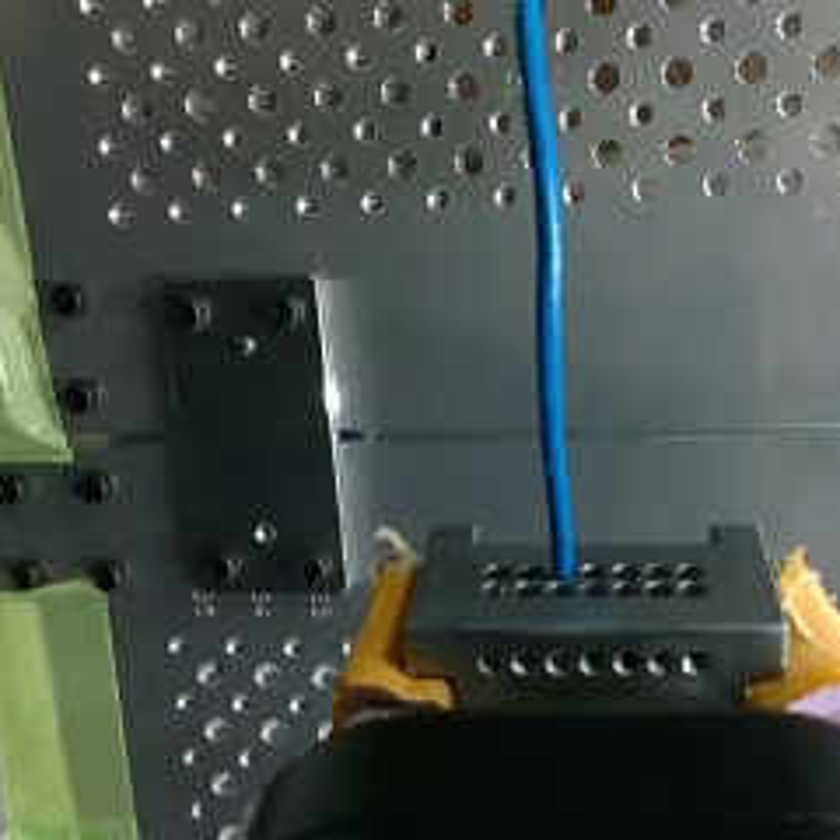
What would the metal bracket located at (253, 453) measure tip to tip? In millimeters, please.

Tip to tip, the metal bracket located at (253, 453) measures about 96 mm.

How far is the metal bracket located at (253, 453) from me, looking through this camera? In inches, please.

The distance between the lens and the metal bracket located at (253, 453) is 12.9 in.

